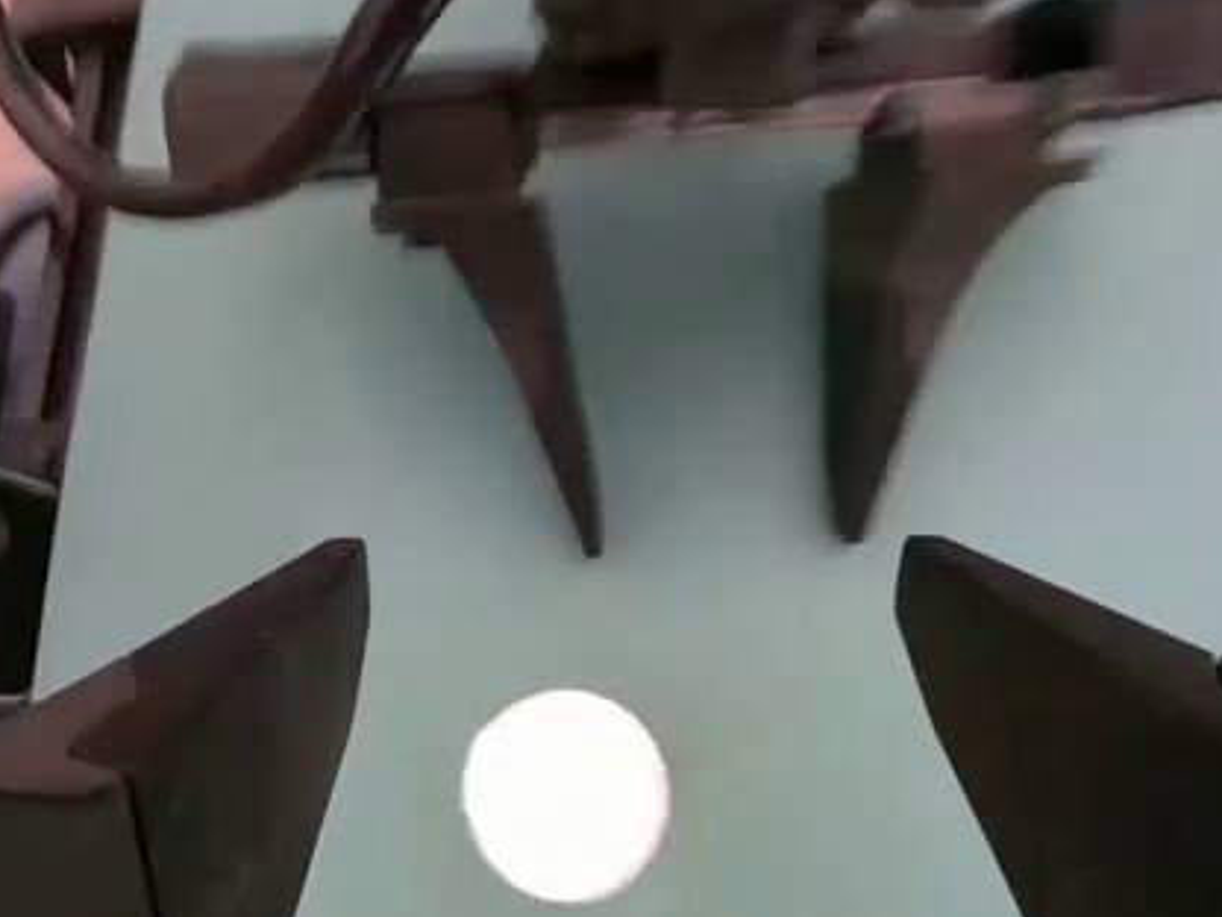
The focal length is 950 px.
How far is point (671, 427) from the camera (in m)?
0.20
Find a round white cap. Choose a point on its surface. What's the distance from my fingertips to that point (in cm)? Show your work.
Where the fingertips would meet: at (631, 571), depth ~ 10.9 cm
Round white cap: at (565, 789), depth ~ 12.6 cm
Ahead = object depth - fingertip depth = 12.6 - 10.9 = 1.7 cm
Right of the fingertips ~ -0.7 cm
Down from the fingertips ~ 3.2 cm
Distance = sqrt(ahead**2 + right**2 + down**2) = sqrt(1.7**2 + (-0.7)**2 + 3.2**2) = 3.7 cm
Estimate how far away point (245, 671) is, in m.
0.07
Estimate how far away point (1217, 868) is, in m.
0.06
